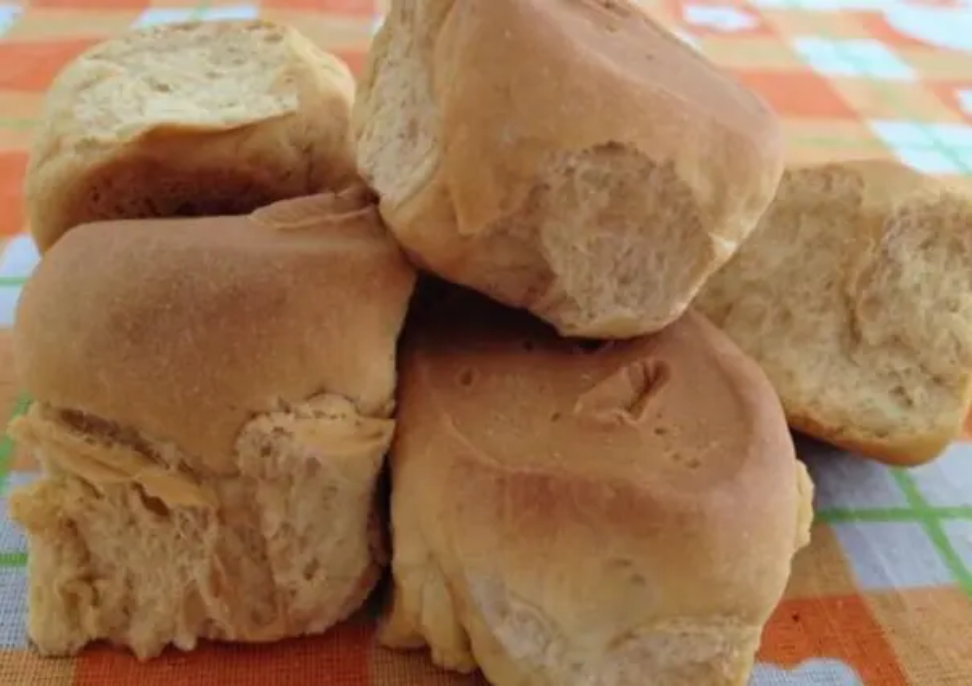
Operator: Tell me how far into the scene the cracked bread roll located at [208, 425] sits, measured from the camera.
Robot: 28.5 cm.
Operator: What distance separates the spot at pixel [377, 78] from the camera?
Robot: 31.6 cm.
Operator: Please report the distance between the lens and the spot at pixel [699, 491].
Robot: 27.8 cm.
